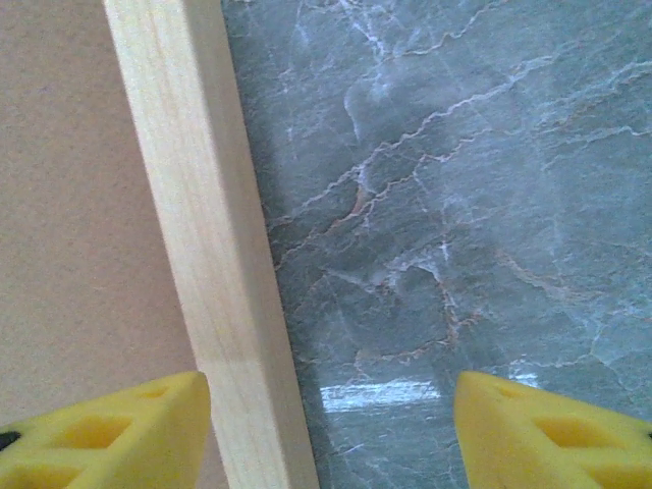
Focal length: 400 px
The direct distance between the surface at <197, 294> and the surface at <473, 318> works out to 79 millimeters.
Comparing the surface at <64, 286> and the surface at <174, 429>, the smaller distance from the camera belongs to the surface at <174, 429>.
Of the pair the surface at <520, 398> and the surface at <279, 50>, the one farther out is the surface at <279, 50>.
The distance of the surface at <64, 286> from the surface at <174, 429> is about 86 millimeters.
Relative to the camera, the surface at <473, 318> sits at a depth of 118 millimeters.
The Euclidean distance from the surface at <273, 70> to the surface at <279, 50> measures 6 millimeters.
